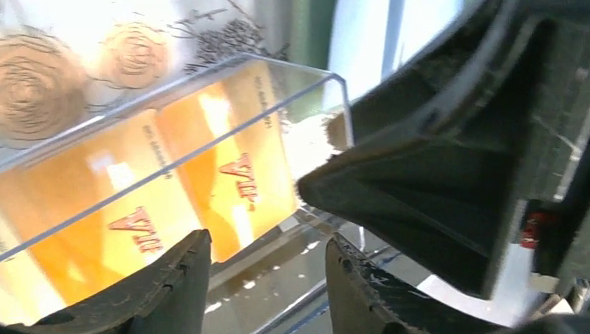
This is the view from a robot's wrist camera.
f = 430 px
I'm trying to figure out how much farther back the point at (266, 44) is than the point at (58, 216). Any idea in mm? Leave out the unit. 52
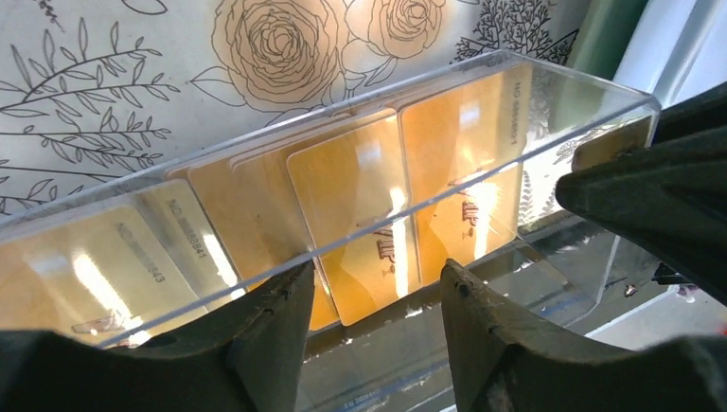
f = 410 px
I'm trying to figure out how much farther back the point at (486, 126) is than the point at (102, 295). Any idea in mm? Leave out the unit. 24
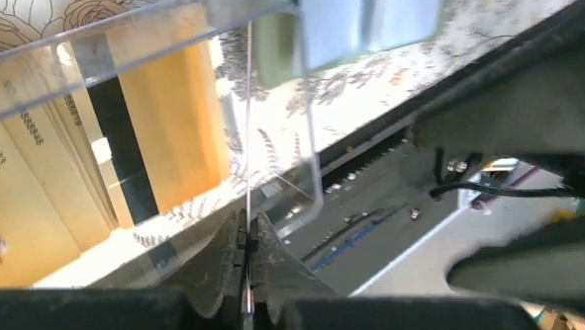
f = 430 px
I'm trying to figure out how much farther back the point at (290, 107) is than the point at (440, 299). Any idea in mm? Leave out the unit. 210
